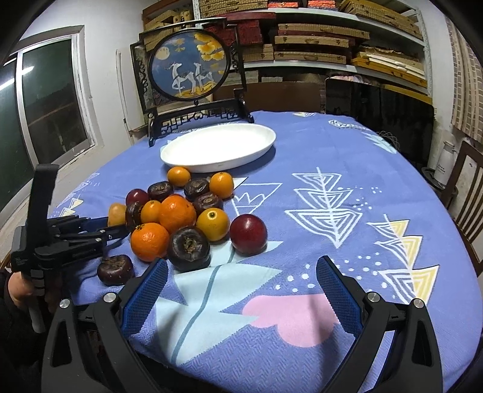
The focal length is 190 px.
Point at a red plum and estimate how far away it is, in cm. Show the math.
Location: (248, 234)
Opposite edges: (230, 239), (267, 230)
Size in pixels = √((267 - 230)² + (239 - 230)²) = 38 px
Real size ≈ 3.7 cm
Distance = focal length · real size / size in pixels = 190 · 3.7 / 38 = 18.5 cm
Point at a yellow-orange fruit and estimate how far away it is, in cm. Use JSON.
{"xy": [117, 214], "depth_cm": 21.4}
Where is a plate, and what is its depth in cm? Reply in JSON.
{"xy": [211, 165], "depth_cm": 29.9}
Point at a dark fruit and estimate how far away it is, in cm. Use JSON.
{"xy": [189, 248], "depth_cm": 16.8}
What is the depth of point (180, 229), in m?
0.17
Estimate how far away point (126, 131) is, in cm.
131.8
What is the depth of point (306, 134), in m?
0.47
